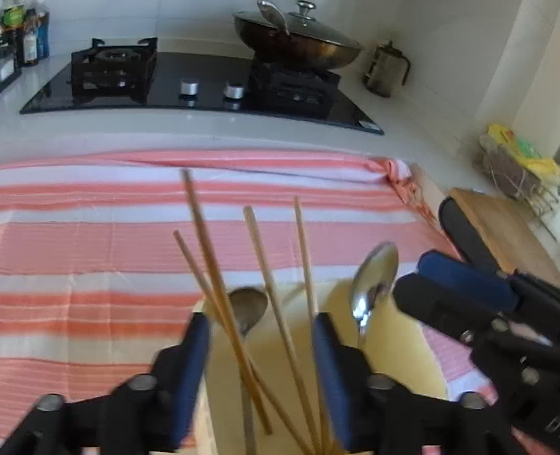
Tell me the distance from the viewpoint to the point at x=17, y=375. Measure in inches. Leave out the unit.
7.8

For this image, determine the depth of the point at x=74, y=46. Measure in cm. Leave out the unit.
71.6

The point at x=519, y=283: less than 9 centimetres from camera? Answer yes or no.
no

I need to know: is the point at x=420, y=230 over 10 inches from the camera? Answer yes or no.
yes

